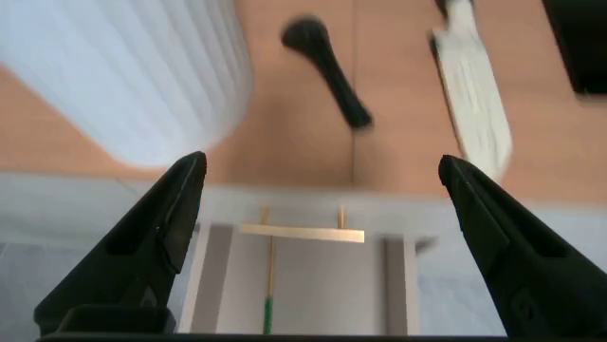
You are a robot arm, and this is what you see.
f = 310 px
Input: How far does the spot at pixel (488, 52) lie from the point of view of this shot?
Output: 35.2cm
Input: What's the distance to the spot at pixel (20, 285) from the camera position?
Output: 104.2cm
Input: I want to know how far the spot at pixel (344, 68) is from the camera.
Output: 34.4cm
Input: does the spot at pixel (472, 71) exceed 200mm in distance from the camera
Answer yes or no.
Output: yes
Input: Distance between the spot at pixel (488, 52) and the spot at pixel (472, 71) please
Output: 5.9cm
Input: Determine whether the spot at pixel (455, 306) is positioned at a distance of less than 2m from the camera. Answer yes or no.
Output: yes
